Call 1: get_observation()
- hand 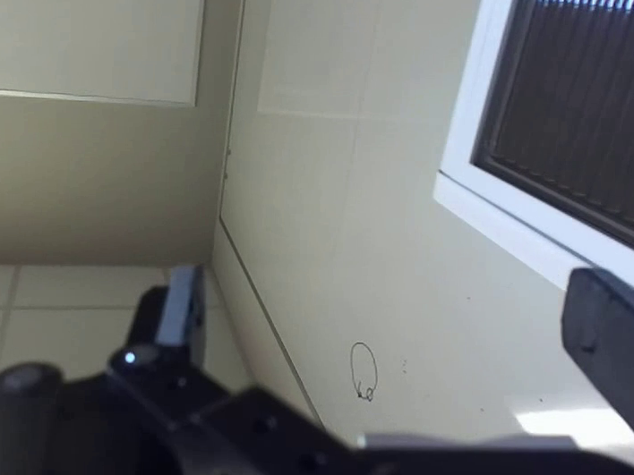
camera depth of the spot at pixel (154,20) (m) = 2.6
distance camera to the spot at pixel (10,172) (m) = 2.7
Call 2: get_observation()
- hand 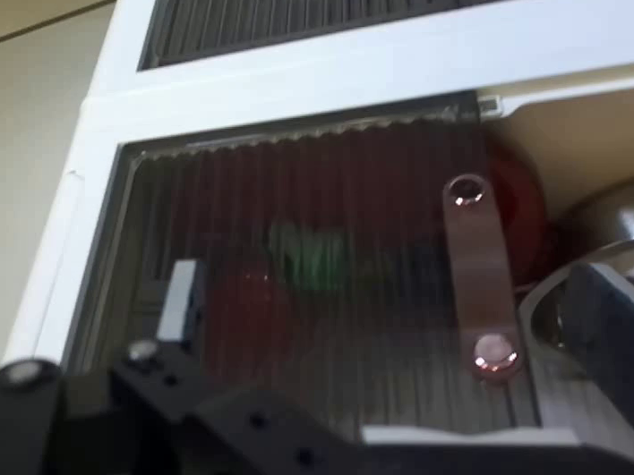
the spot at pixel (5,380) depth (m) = 0.1
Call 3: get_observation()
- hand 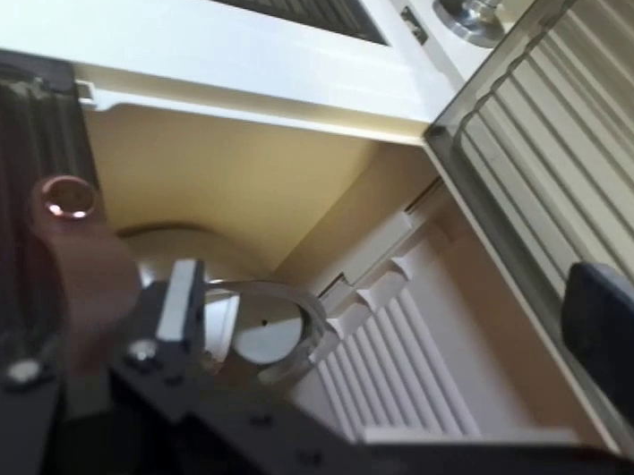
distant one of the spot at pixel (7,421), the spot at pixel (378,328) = spot at pixel (378,328)
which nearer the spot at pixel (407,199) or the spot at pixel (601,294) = spot at pixel (601,294)
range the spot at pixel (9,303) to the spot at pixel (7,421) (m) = 0.1
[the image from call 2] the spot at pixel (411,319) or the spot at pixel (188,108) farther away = spot at pixel (188,108)
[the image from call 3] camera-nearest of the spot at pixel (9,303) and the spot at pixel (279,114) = spot at pixel (9,303)
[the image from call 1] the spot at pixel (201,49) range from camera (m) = 2.6
